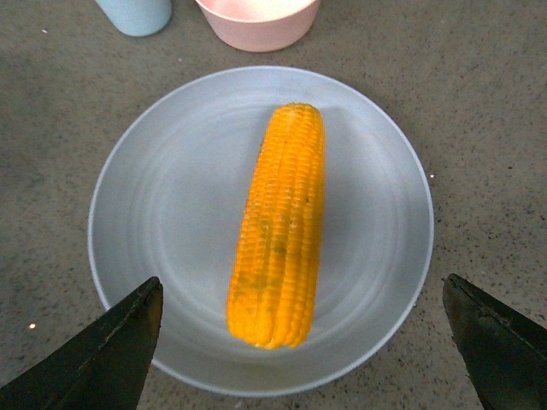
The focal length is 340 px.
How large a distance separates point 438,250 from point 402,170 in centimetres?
6.2

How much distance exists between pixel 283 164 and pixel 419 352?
0.146 m

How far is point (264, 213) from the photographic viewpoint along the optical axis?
0.199 meters

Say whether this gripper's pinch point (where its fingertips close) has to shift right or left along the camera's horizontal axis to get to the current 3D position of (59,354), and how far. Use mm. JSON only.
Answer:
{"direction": "left", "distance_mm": 51}

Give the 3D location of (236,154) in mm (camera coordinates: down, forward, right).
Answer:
(-42, 263, -29)

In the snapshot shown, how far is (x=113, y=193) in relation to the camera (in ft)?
0.765

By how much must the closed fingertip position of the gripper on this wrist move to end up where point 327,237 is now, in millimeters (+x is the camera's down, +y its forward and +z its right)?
(-2, 136, 30)

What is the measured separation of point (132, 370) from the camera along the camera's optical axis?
82 millimetres

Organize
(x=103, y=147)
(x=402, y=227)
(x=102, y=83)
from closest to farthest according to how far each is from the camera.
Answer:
(x=402, y=227) < (x=103, y=147) < (x=102, y=83)

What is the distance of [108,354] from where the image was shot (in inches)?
2.81

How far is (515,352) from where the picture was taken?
0.074 metres

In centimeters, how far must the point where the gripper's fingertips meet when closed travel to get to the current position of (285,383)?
11.8

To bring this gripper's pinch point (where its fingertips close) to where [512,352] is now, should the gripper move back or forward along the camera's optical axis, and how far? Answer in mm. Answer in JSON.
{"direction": "back", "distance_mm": 26}

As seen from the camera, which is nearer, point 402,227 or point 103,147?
point 402,227

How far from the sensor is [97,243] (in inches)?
8.58

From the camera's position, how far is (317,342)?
20.8cm

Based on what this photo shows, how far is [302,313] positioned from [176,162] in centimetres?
14.9

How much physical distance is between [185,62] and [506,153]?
0.280 metres

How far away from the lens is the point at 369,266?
0.744 feet

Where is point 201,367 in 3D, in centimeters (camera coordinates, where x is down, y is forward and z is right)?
(9.3, 19.9, -4.2)

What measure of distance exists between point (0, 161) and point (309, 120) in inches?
9.93

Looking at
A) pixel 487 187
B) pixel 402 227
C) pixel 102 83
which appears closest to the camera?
pixel 402 227

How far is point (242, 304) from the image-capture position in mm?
185

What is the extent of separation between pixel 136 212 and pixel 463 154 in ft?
0.824

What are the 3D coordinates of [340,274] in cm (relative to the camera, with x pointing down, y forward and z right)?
(4.4, 22.7, 4.5)

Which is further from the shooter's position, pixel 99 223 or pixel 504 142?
pixel 504 142

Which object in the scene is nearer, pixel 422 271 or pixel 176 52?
pixel 422 271
